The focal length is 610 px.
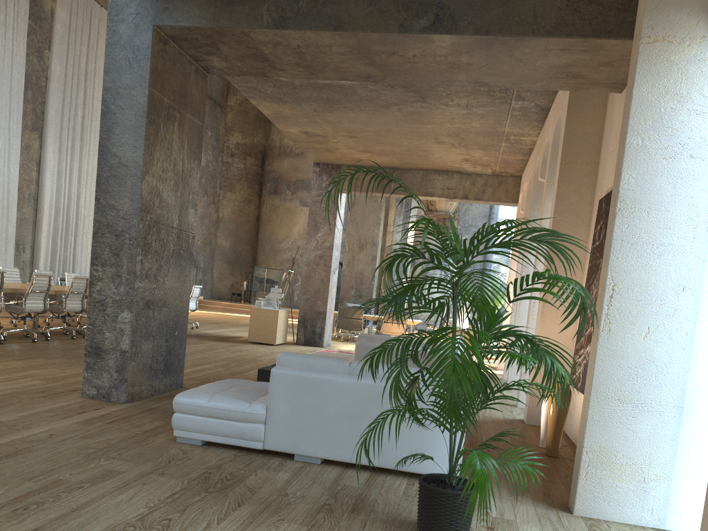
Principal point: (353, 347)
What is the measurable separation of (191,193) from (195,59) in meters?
1.26

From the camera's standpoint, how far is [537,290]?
2808mm

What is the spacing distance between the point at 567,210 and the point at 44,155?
48.2 feet

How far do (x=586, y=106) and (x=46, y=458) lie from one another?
584cm

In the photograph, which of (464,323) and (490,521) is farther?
(464,323)

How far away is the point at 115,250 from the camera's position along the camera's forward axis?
535 centimetres

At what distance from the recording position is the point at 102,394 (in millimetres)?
5462

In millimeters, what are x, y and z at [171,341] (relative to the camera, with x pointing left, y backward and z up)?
(1847, -6138, 65)

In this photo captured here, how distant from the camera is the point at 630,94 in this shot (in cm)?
349

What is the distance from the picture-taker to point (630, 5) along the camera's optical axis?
4480 mm

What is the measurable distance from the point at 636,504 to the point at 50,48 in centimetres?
1783

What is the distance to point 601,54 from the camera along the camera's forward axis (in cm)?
480

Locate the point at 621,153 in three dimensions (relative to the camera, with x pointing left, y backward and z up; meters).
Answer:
(-1.55, -3.52, 1.12)

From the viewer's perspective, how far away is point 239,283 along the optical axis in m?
28.4

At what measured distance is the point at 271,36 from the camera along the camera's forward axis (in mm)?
5128

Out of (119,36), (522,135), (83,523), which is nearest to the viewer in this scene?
(83,523)

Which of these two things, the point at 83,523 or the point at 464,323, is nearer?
the point at 83,523

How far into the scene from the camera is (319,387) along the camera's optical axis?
4.11 meters

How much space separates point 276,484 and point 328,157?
969 centimetres

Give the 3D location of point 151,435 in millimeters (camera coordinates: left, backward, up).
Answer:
(1475, -4432, -644)

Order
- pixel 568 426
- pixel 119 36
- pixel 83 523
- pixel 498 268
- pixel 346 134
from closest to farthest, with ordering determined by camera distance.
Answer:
pixel 83 523, pixel 119 36, pixel 568 426, pixel 346 134, pixel 498 268

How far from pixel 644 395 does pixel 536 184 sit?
6.46 meters

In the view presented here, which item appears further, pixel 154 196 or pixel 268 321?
pixel 268 321
